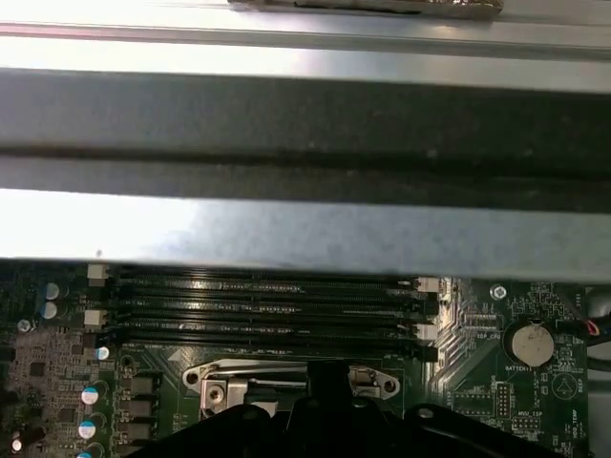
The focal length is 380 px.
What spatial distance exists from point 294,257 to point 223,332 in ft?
0.510

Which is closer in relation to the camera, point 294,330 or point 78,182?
point 78,182

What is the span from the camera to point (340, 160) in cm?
3.7

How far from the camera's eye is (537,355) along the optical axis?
0.175m

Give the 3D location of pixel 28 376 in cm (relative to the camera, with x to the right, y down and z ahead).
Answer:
(-13.2, 6.9, 17.9)

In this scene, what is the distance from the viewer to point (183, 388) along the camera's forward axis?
0.586 ft

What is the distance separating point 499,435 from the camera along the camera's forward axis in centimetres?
9.4

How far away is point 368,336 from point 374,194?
15.5 centimetres

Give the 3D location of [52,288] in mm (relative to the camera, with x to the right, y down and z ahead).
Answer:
(-117, 26, 175)

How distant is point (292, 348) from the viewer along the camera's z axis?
0.180 m

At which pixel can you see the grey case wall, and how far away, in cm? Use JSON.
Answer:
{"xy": [305, 229], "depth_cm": 3.7}

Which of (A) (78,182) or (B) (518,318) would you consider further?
(B) (518,318)

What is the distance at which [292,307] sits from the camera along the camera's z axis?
0.181 metres

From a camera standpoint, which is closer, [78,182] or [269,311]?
[78,182]

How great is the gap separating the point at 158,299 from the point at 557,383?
0.196 meters

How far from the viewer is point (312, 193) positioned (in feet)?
0.120

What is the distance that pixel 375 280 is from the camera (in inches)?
7.15

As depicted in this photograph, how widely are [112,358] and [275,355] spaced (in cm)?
7.8
